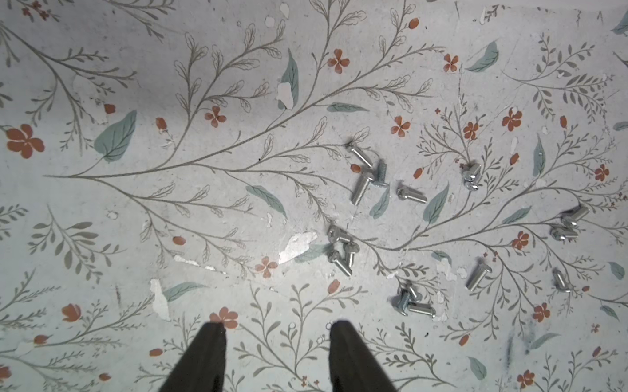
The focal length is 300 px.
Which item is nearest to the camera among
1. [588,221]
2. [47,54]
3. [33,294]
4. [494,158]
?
[47,54]

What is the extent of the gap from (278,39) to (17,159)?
165mm

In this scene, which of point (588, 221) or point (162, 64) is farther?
point (588, 221)

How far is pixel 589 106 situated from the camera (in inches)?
9.81

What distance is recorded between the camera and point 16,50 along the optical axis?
0.14 metres

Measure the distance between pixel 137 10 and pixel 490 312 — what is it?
331 mm

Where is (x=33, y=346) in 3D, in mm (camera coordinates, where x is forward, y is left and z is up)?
(180, 178, -89)

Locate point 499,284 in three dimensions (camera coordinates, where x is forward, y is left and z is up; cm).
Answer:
(26.9, -14.9, -6.6)

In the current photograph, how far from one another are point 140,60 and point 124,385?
0.20m

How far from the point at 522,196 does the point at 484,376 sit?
0.15 metres

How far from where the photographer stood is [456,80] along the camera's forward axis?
214 mm

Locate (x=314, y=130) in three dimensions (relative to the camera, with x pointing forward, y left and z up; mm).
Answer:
(196, 1, 41)

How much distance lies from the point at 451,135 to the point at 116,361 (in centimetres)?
27.3

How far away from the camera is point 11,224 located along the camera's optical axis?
0.526ft

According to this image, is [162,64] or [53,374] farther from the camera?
[53,374]

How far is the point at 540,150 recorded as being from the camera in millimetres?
247

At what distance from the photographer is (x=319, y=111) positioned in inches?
7.64

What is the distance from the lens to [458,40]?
0.21 m

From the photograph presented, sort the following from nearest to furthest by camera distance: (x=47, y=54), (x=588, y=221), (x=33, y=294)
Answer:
(x=47, y=54) < (x=33, y=294) < (x=588, y=221)

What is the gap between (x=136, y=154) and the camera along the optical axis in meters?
0.17

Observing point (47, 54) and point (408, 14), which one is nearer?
point (47, 54)

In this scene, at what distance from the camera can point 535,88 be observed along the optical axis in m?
0.23

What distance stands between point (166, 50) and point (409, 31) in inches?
6.09
